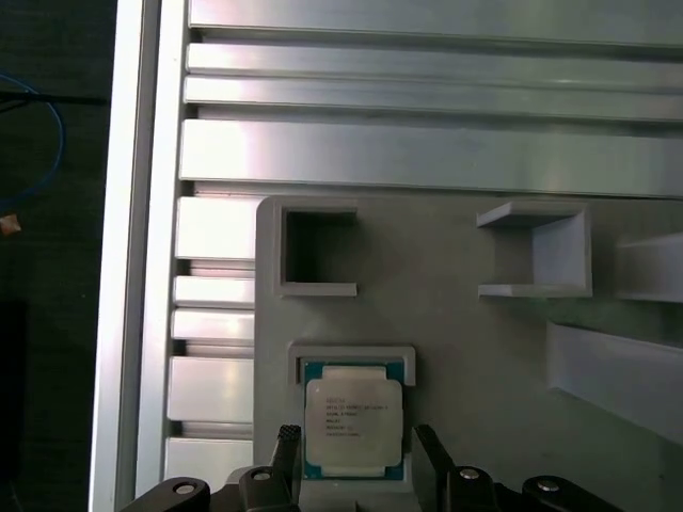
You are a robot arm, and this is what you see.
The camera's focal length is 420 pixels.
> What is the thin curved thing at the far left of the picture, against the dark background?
It is a blue cable.
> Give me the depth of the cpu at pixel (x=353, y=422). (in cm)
Around 18.5 centimeters
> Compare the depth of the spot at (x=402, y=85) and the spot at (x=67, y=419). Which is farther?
The spot at (x=67, y=419)
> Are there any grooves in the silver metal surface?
Yes, there are several.
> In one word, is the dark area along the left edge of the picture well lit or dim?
Dim
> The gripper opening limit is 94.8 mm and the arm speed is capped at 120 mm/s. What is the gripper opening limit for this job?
The gripper opening limit is 94.8 mm.
